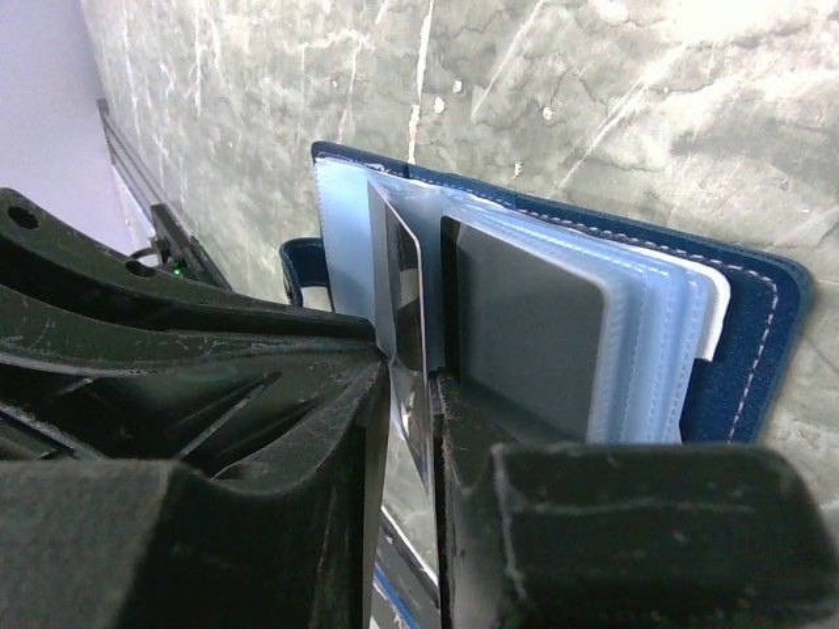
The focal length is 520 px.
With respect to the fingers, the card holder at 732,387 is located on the right.
